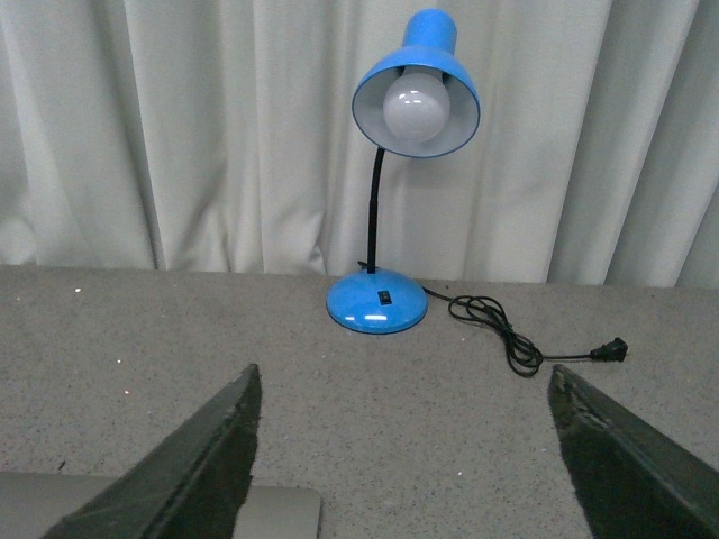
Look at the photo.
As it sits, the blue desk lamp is 34.5 cm tall.
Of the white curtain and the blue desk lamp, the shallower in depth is the blue desk lamp.
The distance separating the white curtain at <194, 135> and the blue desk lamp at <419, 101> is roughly 35.6 cm.
